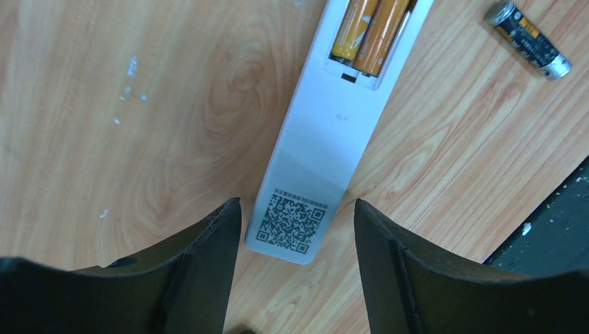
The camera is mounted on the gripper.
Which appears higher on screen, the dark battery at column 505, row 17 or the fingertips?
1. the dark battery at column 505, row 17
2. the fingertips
1. the dark battery at column 505, row 17
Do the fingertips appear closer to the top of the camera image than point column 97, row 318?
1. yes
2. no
1. yes
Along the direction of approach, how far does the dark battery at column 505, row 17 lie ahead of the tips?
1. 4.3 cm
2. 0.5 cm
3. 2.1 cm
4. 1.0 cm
1. 4.3 cm
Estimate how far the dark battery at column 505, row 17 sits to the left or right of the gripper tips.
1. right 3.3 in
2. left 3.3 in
1. right 3.3 in
